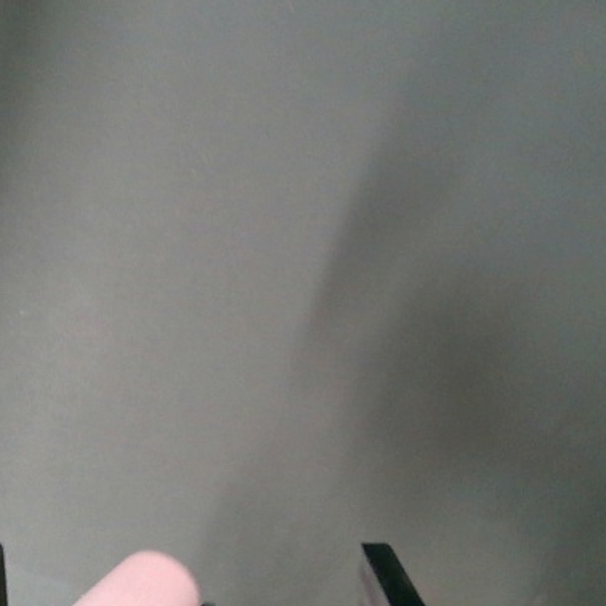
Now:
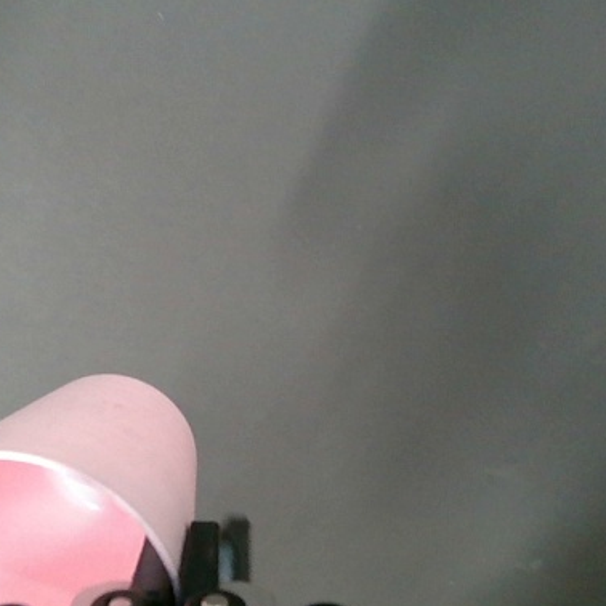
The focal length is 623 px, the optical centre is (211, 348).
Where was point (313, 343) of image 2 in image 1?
[318, 426]
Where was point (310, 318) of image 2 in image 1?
[312, 407]
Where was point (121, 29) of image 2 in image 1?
[144, 220]
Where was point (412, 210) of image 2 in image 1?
[383, 324]
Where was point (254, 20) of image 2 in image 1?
[240, 204]
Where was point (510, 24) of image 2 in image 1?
[439, 186]
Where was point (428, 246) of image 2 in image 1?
[400, 348]
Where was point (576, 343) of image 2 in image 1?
[540, 414]
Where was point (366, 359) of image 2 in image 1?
[363, 435]
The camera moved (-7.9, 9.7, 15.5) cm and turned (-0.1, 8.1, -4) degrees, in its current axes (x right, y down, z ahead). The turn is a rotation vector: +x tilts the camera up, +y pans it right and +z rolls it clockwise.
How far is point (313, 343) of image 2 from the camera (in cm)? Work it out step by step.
In image 1: (318, 426)
Lens distortion: small
Without the rotation = (318, 426) rotated by (0.1, -8.1, 4) degrees = (223, 428)
Parallax in x = 223 - 313 = -90 px
Pixels from centre = 223 - 211 = 12 px
Depth = (focal length * move right - pixels from centre * move ahead) / parallax = (623 * (-7.9) - 12 * 15.5) / (-90) = (-4921.7 - 186) / (-90) = -5107.7 / (-90) = 56.8 cm
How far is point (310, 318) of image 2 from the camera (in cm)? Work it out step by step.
In image 1: (312, 407)
Lens distortion: small
Without the rotation = (312, 407) rotated by (0.1, -8.1, 4) degrees = (219, 409)
Parallax in x = 219 - 310 = -91 px
Pixels from centre = 219 - 211 = 8 px
Depth = (focal length * move right - pixels from centre * move ahead) / parallax = (623 * (-7.9) - 8 * 15.5) / (-91) = (-4921.7 - 124) / (-91) = -5045.7 / (-91) = 55.4 cm
